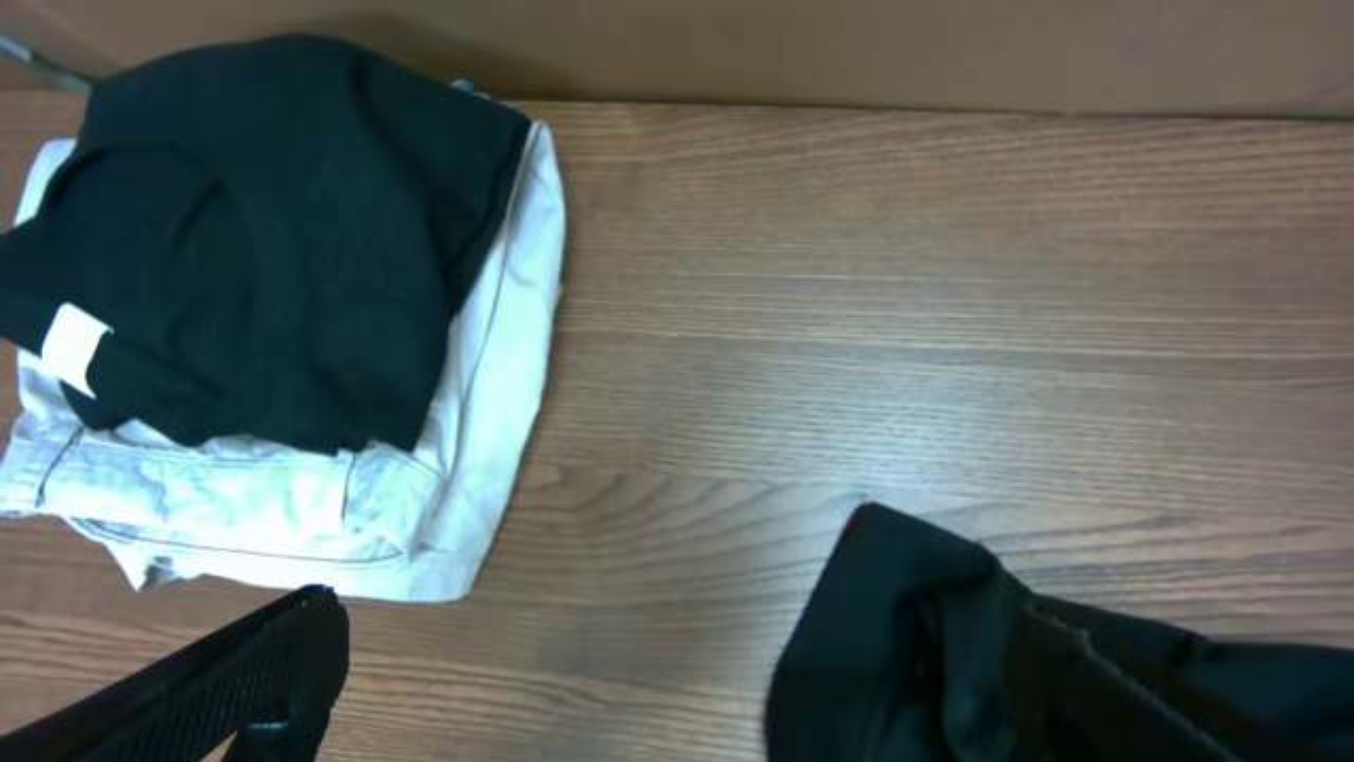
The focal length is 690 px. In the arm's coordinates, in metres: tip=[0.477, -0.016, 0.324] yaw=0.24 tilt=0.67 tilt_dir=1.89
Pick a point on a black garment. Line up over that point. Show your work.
Black garment: at (265, 223)
Spot straight below the gripper: (707, 551)
Gap right in the image ≈ -0.192 m
Gap up in the image ≈ 0.142 m
Image right, in the arm's axes = (cos(yaw), sin(yaw)) = (cos(0.24), sin(0.24)) = (0.971, 0.238)
Image up, in the arm's axes = (-sin(yaw), cos(yaw)) = (-0.238, 0.971)
Move = gap right · image right + gap up · image up = -0.192 · (0.971, 0.238) + 0.142 · (-0.238, 0.971) = (-0.220, 0.092) m
Goal = tip + move = (0.477, -0.016) + (-0.220, 0.092) = (0.257, 0.076) m
Length of the move = √((-0.220)² + 0.092²) = 0.238 m
Already lined up (within 0.02 m)? 0.238 ≥ 0.02, so no
